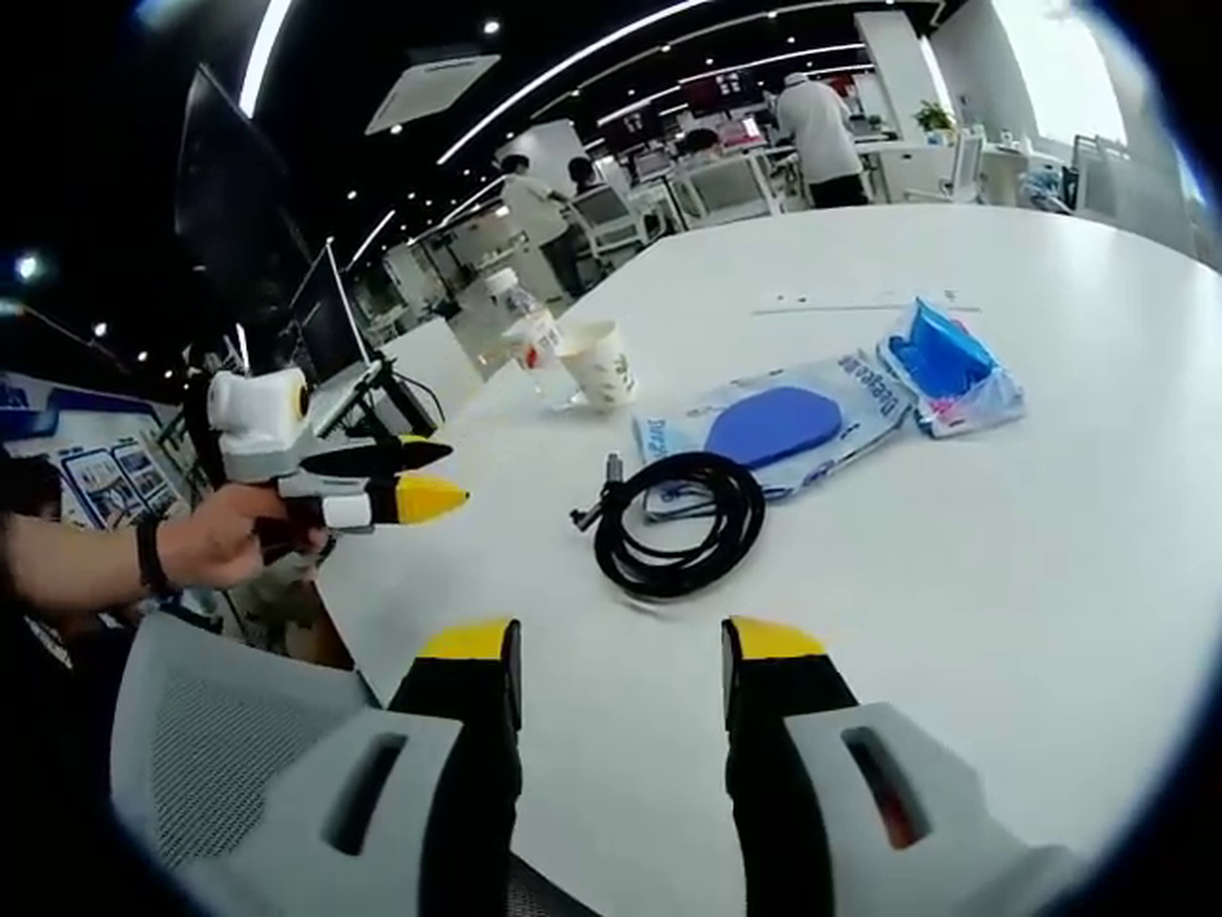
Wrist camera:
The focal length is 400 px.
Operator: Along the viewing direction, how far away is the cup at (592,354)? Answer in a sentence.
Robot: The estimated depth of the cup at (592,354) from the camera is 38 cm.
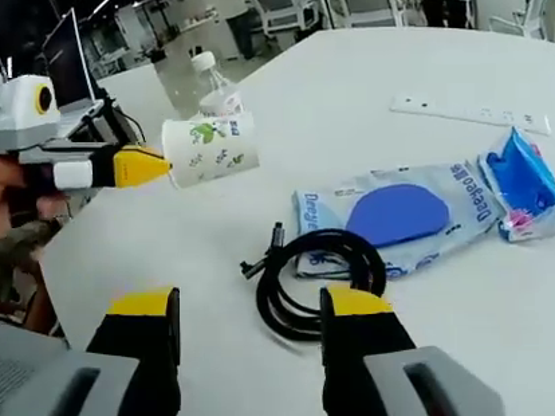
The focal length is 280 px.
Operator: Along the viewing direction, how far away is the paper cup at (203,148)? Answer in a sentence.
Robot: The estimated depth of the paper cup at (203,148) from the camera is 24 cm.
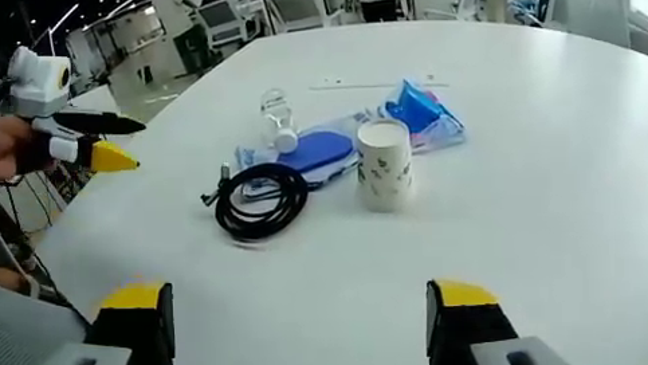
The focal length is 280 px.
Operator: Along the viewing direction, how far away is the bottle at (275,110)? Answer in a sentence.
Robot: The estimated depth of the bottle at (275,110) from the camera is 43 cm.
